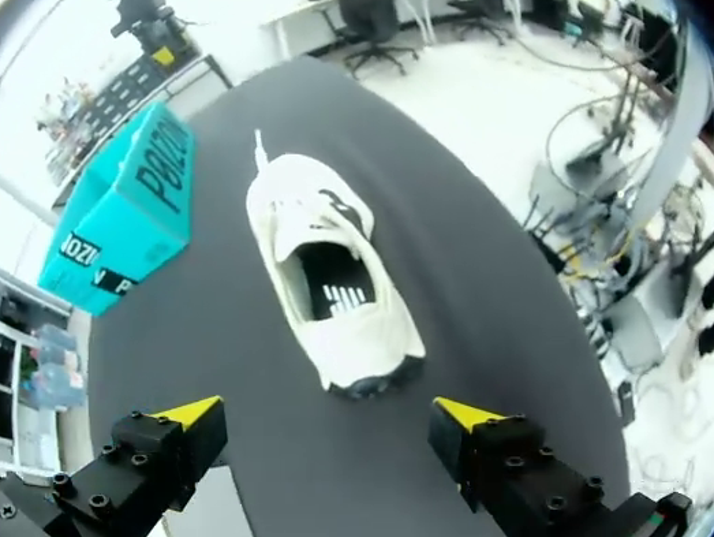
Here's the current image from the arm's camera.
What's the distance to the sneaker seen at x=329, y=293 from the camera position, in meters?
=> 0.246 meters
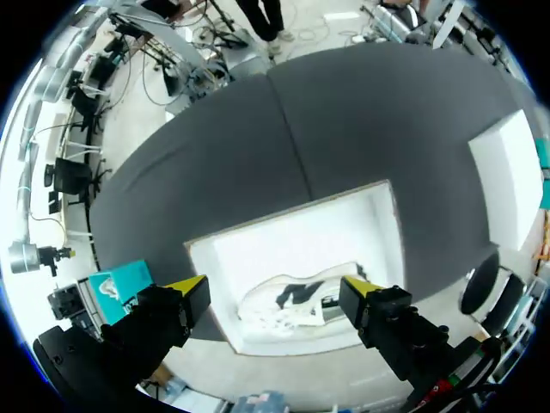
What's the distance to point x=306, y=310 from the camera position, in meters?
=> 0.282 meters
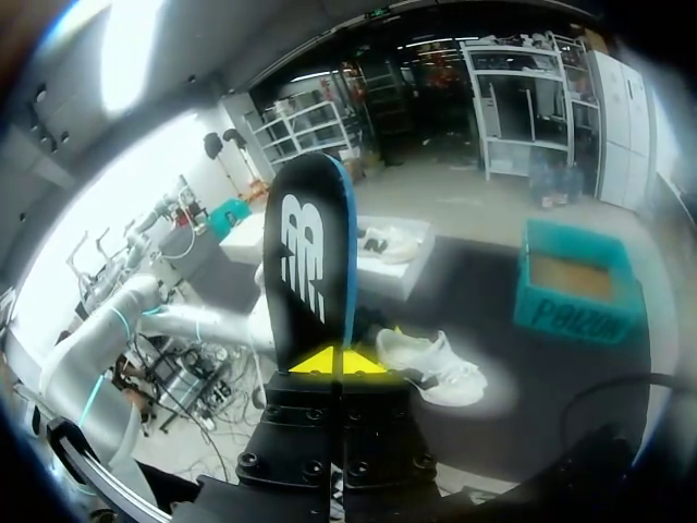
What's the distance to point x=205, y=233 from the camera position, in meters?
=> 1.998 meters
